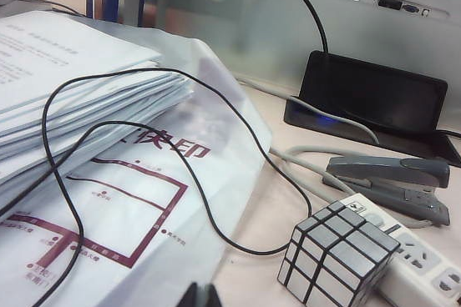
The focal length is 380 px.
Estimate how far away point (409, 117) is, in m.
0.61
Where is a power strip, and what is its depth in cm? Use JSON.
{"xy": [422, 284], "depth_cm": 27.8}
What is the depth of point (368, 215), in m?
0.34
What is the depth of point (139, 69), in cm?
39.4
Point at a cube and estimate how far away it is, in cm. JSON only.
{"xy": [338, 254], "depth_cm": 25.5}
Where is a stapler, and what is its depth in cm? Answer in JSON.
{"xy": [400, 183], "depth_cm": 40.4}
